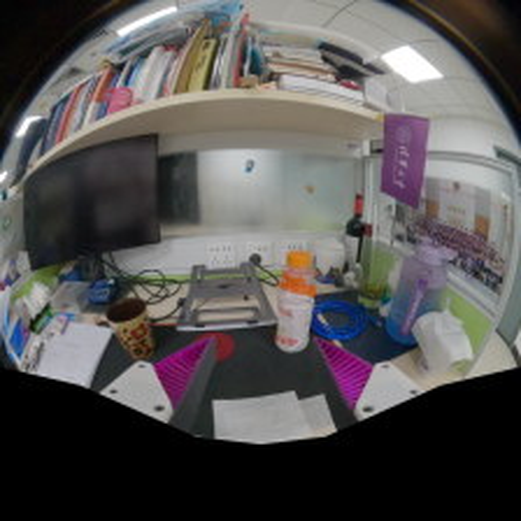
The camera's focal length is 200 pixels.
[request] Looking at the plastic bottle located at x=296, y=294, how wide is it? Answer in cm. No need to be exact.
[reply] 5 centimetres
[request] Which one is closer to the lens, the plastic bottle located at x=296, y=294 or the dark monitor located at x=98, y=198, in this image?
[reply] the plastic bottle
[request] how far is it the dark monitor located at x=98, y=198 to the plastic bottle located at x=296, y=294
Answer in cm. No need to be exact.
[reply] 55 centimetres
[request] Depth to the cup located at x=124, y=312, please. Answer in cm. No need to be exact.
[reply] 33 centimetres
